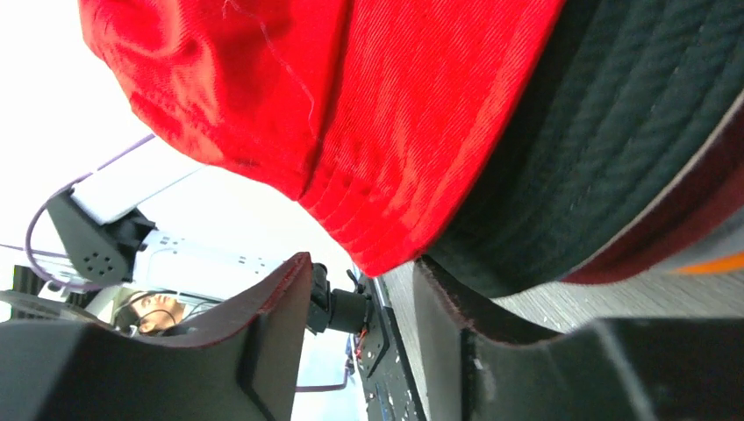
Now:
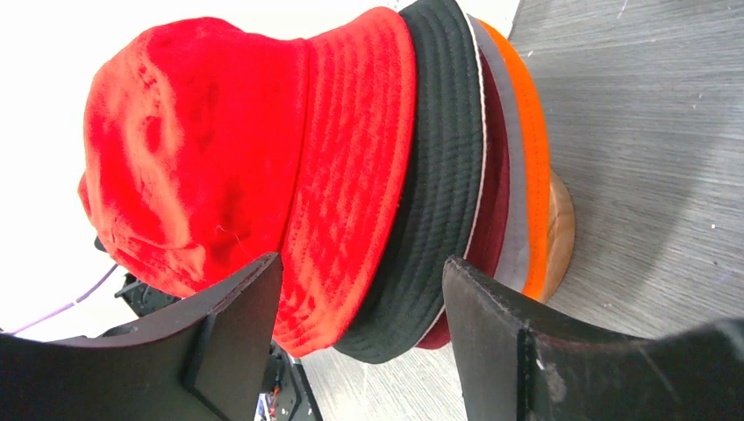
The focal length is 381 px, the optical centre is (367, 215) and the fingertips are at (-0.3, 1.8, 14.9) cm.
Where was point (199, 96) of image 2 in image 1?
out of view
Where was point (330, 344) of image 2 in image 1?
[420, 247]
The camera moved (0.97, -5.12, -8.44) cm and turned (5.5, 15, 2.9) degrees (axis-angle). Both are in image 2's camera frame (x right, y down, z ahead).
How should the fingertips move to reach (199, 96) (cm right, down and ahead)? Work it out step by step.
In image 1: out of view, so can't triangulate
Depth by eye: about 16.8 cm
Right of the camera = (x - centre x) * depth / focal length = (199 - 367) * 16.8 / 381 = -7.4 cm
Down from the camera = (y - centre y) * depth / focal length = (96 - 215) * 16.8 / 381 = -5.2 cm
Offset = (right, down, depth) - fingertips = (-7.4, -5.2, 16.8) - (-0.3, 1.8, 14.9) = (-7.1, -7.0, 1.9) cm
Between the fingers? no
